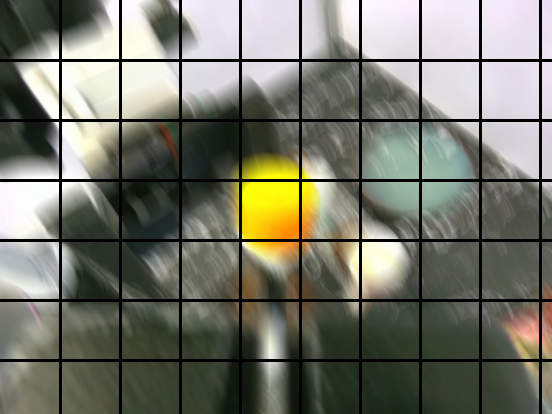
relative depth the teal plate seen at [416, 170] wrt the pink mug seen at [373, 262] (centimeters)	17.2
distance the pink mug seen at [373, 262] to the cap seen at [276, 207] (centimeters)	40.6
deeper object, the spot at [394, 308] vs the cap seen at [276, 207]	spot at [394, 308]
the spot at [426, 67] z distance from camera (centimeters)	66.6
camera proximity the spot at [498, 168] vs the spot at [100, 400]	spot at [100, 400]
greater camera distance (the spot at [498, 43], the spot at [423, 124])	spot at [423, 124]
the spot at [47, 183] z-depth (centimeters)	76.7
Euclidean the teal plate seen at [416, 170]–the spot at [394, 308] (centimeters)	27.0
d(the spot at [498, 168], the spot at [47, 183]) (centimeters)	95.4
